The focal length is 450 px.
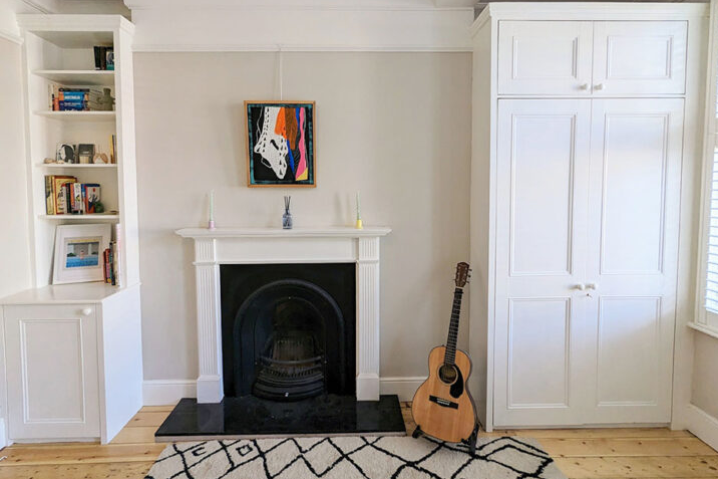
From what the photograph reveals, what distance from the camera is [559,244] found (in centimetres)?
260

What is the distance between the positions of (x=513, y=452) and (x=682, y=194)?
1744 mm

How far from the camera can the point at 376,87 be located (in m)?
2.91

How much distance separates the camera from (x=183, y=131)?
114 inches

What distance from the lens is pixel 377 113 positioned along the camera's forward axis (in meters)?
2.92

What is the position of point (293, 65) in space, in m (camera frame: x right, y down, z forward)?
(-0.42, -1.11, 2.87)

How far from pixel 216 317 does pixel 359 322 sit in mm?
921

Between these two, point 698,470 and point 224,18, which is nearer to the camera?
point 698,470

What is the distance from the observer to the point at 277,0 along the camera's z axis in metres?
2.79

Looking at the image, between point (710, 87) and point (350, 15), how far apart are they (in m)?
2.10

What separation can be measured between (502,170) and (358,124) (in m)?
0.97

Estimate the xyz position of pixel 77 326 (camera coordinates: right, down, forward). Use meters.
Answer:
(-1.56, 0.48, 2.48)

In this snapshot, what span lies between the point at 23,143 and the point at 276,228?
1574 mm

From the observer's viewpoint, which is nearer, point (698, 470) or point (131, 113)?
point (698, 470)

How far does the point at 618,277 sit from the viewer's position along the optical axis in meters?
2.62

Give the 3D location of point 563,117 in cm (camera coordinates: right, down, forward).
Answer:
(115, -68, 254)

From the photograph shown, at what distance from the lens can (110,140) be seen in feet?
9.48

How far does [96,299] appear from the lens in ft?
8.12

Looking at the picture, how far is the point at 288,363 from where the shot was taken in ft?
9.84

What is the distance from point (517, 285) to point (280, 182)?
5.22 ft
